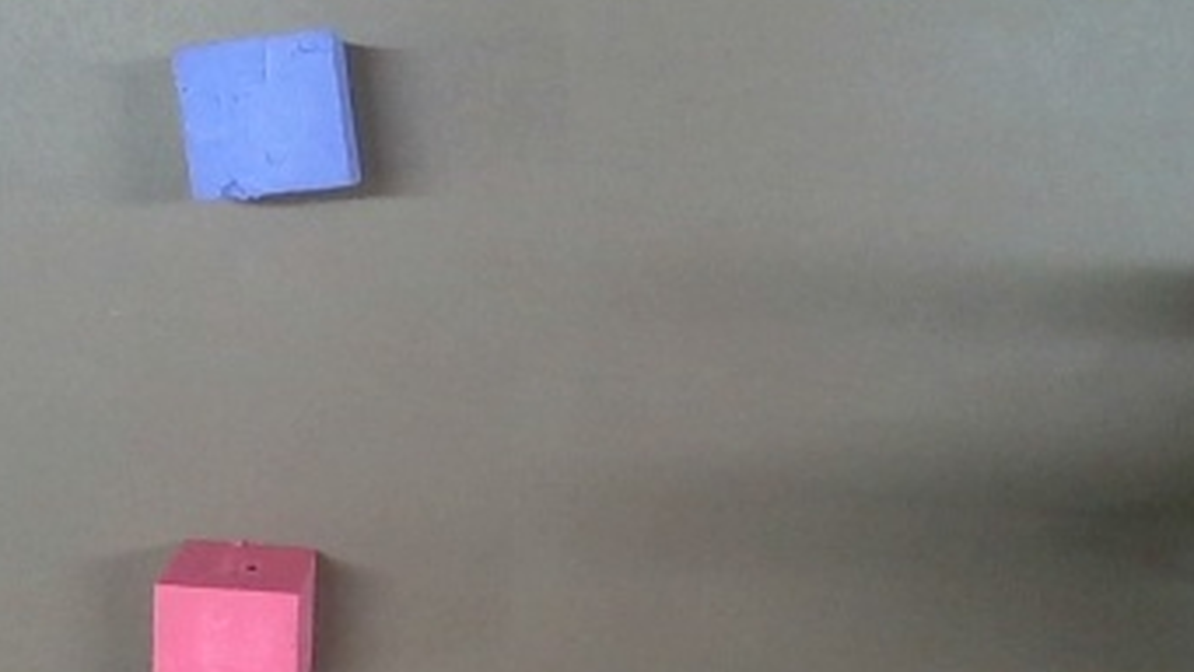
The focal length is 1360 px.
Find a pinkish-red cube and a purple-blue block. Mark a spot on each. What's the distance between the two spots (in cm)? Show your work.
Pinkish-red cube: pixel (232, 614), depth ≈ 55.6 cm
Purple-blue block: pixel (264, 99), depth ≈ 51.4 cm
Gap across the image ≈ 20.2 cm
Depth gap = 55.6 - 51.4 = 4.2 cm
Distance = sqrt(gap across the image^2 + depth gap^2) = sqrt(20.2^2 + 4.2^2) = 20.6 cm
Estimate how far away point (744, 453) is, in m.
0.597
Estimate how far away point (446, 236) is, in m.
0.581
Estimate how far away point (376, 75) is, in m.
0.568
